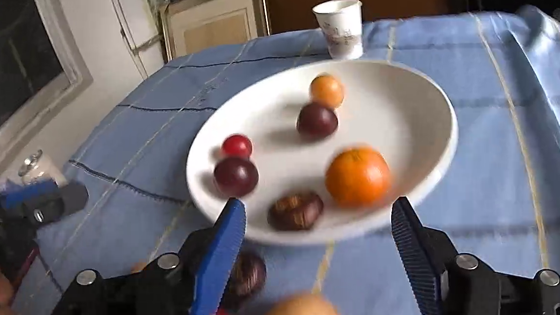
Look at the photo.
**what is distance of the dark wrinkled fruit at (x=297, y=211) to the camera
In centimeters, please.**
Looks like 20.2 centimeters.

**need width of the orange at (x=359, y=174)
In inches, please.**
About 1.8 inches.

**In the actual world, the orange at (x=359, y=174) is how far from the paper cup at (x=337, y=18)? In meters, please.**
I'd say 0.289 meters.

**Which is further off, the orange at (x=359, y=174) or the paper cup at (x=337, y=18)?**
The paper cup is farther.

